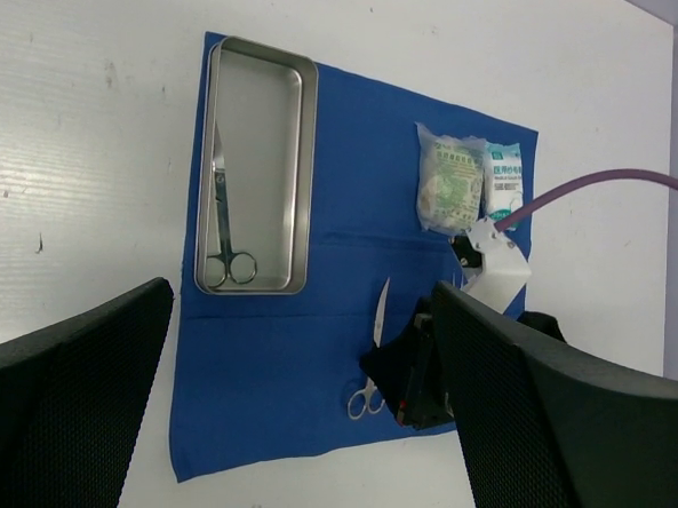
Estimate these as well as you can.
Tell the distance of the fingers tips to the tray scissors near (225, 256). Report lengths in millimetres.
~234 millimetres
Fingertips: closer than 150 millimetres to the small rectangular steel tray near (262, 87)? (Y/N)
N
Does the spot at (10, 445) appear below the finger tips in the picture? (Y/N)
Y
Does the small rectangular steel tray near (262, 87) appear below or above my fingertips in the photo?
above
